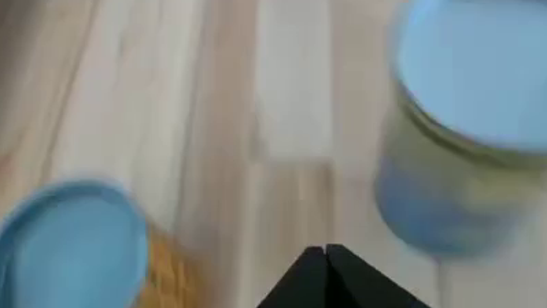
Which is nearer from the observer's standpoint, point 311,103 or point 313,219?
point 313,219

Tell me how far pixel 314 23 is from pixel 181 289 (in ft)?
0.514

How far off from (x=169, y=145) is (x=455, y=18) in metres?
0.146

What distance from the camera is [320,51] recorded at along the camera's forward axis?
23.9 cm

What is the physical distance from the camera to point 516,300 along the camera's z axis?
166 millimetres

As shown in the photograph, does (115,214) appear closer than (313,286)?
No

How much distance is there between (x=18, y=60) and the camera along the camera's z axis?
272 millimetres

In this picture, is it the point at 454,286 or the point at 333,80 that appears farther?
the point at 333,80

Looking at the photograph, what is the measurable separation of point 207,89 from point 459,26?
0.140m

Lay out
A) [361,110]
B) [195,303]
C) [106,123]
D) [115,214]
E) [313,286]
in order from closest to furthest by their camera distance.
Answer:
[313,286], [115,214], [195,303], [361,110], [106,123]

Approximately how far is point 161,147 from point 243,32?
0.081 meters

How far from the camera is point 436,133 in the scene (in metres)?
0.125

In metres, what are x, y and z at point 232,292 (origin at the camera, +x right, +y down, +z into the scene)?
(-0.018, 0.059, 0.185)

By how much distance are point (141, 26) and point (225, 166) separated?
0.111m

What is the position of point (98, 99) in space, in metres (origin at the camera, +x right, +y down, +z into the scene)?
(-0.096, -0.030, 0.248)

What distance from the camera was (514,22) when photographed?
0.128 m

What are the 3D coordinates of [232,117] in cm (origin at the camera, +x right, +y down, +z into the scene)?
(-2.1, -1.8, 22.8)

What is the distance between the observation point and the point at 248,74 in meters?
0.239

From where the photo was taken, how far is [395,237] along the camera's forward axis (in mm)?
186

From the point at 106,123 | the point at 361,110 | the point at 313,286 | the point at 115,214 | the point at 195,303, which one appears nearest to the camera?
the point at 313,286

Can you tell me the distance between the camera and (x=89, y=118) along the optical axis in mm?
243

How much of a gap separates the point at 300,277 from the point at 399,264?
109mm

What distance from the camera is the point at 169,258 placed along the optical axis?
165 mm
